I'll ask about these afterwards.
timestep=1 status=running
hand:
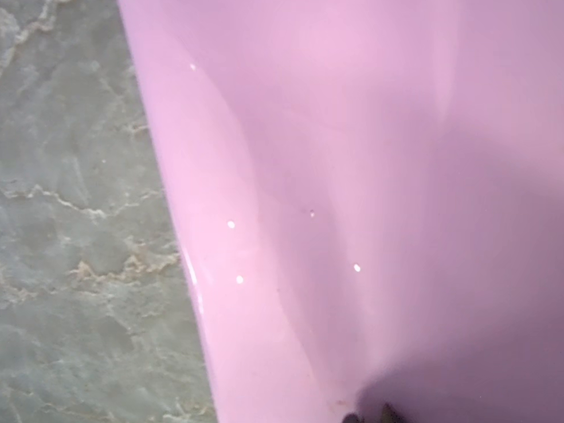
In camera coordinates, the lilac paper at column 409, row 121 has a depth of 6.7 cm.
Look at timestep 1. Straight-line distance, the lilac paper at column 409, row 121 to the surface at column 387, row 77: 0.8 cm.
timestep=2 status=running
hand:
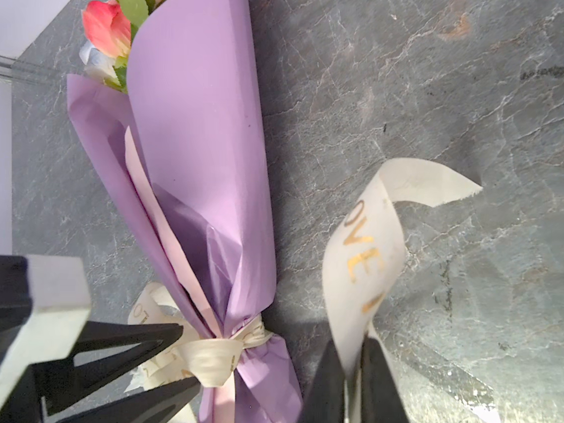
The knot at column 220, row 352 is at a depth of 23.3 cm.
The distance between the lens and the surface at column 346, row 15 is 23.9 cm.
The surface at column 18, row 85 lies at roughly 71.5 cm from the camera.
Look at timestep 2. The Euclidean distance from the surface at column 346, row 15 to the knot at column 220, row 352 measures 23.8 cm.
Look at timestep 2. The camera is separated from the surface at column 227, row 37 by 22.7 cm.
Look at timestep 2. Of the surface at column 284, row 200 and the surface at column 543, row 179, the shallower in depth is the surface at column 543, row 179.
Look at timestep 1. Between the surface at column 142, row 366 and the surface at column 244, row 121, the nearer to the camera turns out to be the surface at column 244, row 121.
